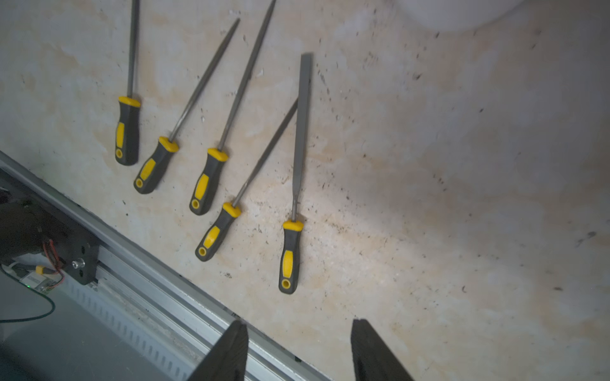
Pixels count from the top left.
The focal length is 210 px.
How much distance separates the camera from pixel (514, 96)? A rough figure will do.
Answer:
12 centimetres
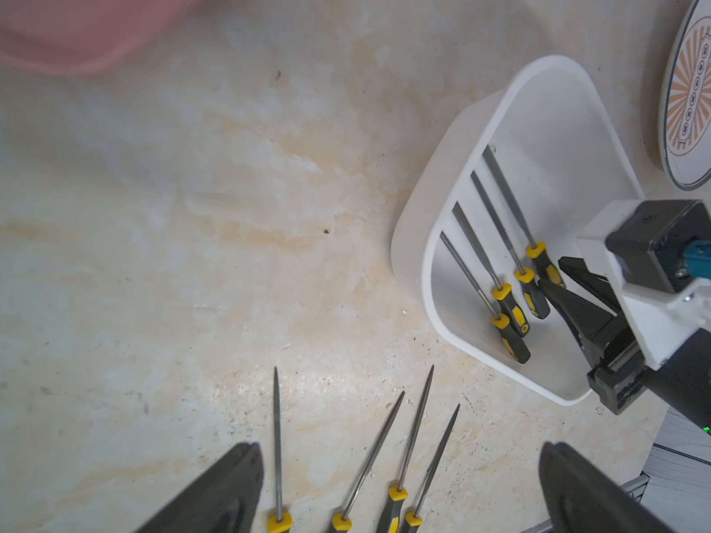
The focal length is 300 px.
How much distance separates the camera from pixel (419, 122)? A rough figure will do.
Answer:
20 centimetres
